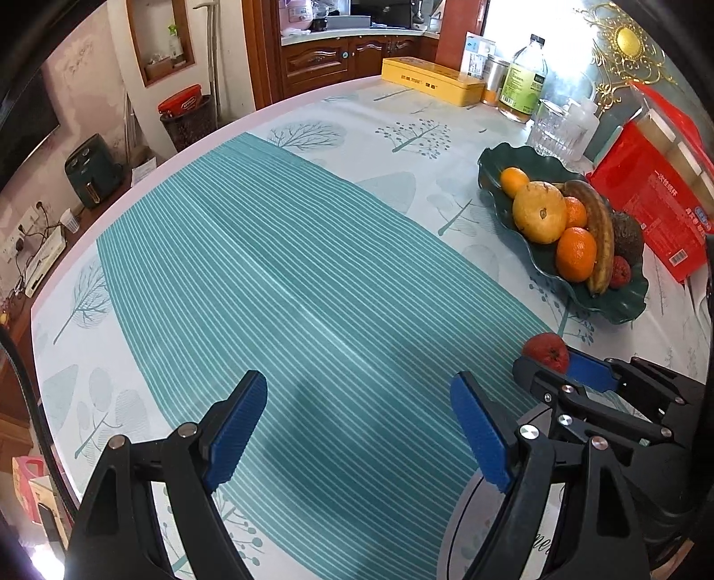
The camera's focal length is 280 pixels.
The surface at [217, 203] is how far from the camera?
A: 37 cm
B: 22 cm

B

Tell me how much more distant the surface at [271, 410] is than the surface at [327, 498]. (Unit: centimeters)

2 cm

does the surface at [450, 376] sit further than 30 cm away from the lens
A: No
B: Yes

A

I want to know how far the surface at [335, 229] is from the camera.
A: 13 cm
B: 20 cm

B

